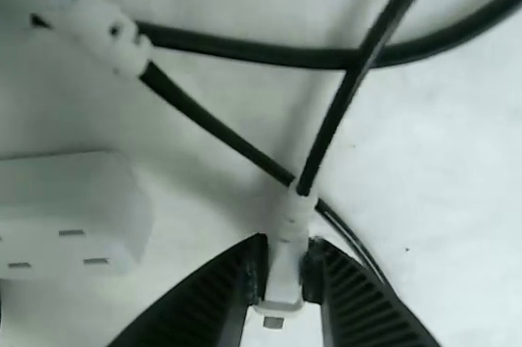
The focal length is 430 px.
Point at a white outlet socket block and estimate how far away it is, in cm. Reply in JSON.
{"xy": [66, 214], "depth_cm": 9.9}
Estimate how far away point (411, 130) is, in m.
0.102
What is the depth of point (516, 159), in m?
0.107
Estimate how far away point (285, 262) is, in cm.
12.4
